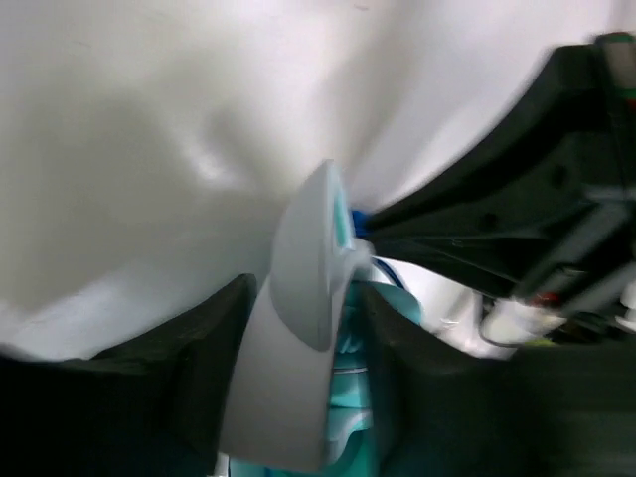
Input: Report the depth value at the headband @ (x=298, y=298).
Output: 12.0 centimetres
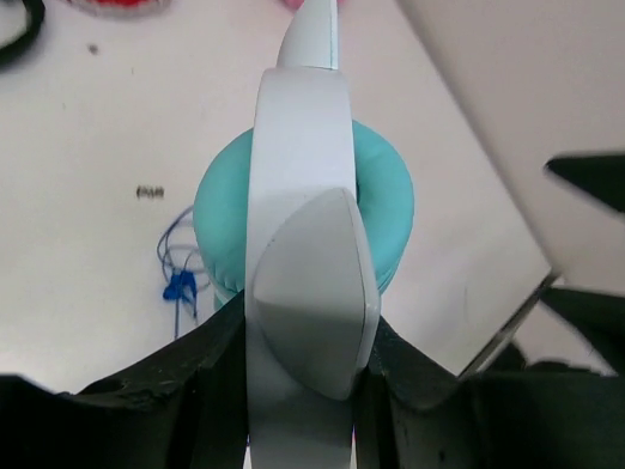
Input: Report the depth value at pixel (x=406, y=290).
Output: 62.1 centimetres
